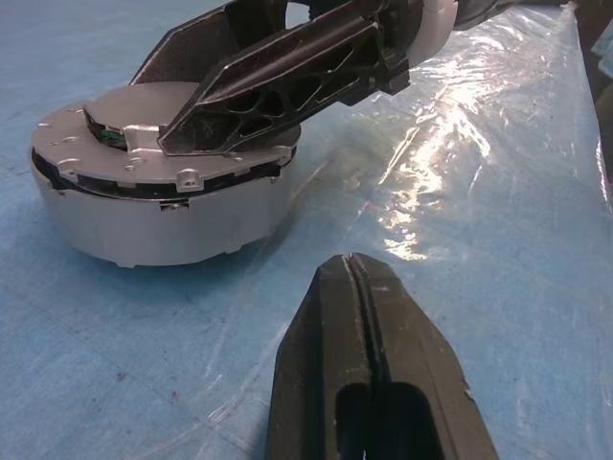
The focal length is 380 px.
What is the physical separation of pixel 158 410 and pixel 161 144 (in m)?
0.077

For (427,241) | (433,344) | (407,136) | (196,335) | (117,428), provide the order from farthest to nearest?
(407,136)
(427,241)
(196,335)
(117,428)
(433,344)

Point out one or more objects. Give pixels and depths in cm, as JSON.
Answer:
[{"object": "motor housing", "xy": [162, 216], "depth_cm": 10.8}]

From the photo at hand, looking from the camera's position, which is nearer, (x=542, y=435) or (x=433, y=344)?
(x=433, y=344)

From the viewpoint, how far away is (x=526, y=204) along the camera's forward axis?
0.721ft

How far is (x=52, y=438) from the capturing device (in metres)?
0.096

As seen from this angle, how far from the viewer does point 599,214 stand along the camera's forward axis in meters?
0.226

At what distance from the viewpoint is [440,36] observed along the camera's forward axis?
0.143 metres

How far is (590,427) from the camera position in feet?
0.408

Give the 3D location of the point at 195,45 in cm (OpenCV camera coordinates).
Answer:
(-4.7, -7.6, 14.8)

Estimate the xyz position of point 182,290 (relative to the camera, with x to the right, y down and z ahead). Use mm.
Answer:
(-46, 20, 134)

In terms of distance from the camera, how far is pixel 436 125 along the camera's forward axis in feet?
0.875

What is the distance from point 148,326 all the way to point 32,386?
3.4 cm

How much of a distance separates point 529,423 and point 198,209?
0.125 meters

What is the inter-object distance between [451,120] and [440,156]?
5.7 centimetres

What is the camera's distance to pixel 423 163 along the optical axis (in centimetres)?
22.8

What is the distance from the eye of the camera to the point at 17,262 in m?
0.132

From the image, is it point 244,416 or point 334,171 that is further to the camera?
point 334,171
